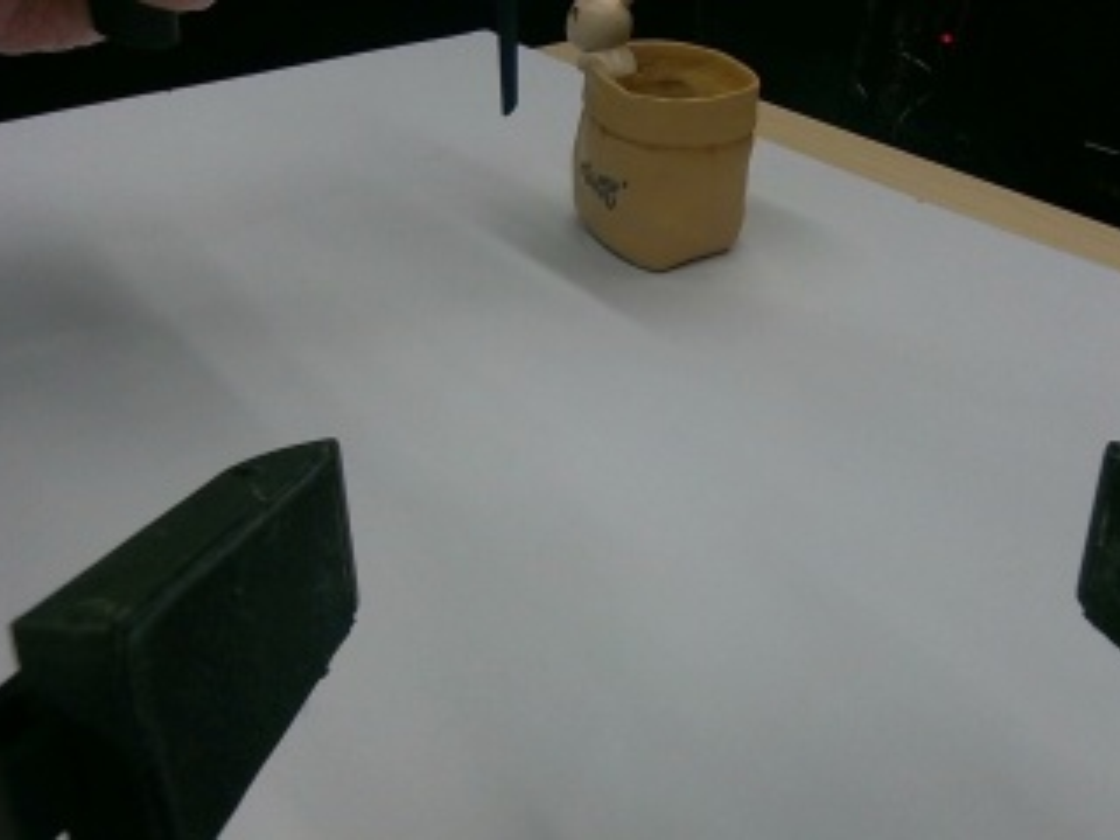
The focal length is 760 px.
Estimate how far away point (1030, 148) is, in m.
1.729
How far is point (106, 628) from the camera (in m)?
0.053
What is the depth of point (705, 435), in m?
0.257
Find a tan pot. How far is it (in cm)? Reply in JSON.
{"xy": [663, 145], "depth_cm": 29.8}
